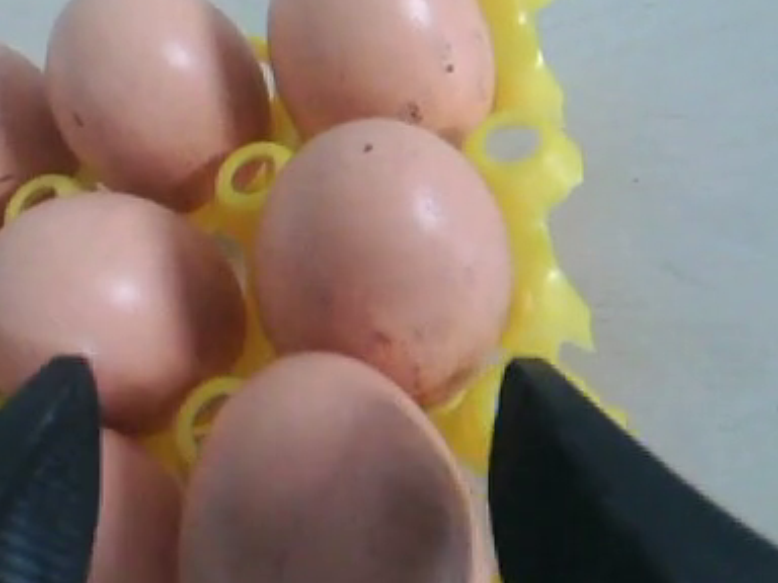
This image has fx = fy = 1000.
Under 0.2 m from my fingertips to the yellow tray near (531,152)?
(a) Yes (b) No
a
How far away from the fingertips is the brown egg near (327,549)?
14 mm.
